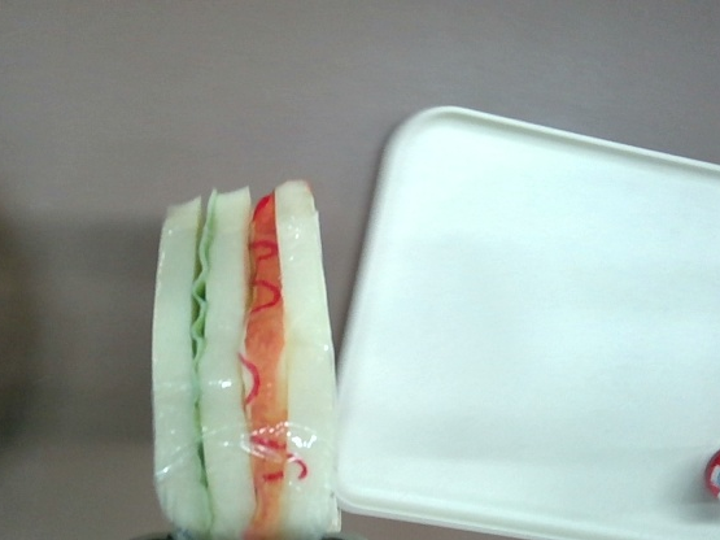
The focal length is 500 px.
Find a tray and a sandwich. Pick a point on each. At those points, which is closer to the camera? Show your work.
Tray: pixel (524, 325), depth ≈ 32.2 cm
Sandwich: pixel (245, 388), depth ≈ 11.6 cm
Compare the depths: 11.6 < 32.2
Closer to the camera: sandwich
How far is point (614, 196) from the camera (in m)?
0.304
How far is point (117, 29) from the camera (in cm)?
27.8
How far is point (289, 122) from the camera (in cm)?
29.2
